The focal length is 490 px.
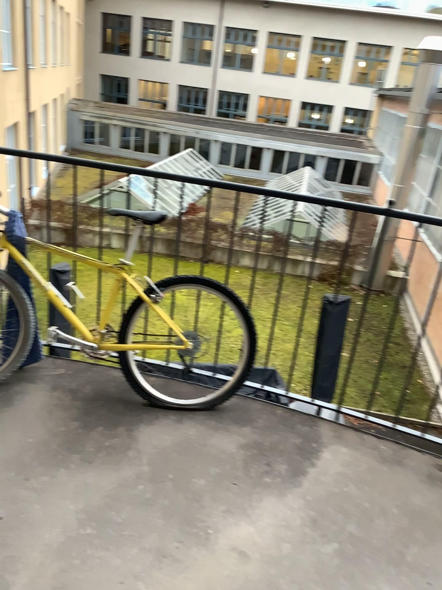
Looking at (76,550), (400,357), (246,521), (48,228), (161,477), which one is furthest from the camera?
(48,228)

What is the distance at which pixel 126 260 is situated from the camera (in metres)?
2.23

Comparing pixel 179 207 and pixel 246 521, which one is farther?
pixel 179 207

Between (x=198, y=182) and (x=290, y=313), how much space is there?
0.73m

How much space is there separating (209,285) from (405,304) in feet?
2.83

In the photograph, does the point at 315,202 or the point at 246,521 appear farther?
the point at 315,202

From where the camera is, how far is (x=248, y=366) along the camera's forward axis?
2.33 metres

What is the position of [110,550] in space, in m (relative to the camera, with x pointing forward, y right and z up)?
(1.56, -0.35, -0.84)

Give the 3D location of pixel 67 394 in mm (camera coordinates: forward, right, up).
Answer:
(2260, -709, -487)

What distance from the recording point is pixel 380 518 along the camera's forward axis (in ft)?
5.94

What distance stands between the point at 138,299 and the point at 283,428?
884 mm

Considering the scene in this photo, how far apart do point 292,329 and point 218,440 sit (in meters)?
0.61

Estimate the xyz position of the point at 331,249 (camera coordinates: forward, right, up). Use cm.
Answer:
(211, 48, 17)

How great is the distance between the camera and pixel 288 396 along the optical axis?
2363 millimetres

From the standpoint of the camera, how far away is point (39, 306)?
7.42 feet

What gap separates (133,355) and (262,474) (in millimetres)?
779

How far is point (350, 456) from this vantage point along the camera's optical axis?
6.88 feet

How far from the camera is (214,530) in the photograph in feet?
5.50

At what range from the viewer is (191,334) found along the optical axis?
7.45ft

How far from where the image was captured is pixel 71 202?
231 cm

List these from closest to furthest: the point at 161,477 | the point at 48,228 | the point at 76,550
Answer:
1. the point at 76,550
2. the point at 161,477
3. the point at 48,228

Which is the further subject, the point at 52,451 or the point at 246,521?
the point at 52,451

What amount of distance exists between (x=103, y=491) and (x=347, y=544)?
88 centimetres
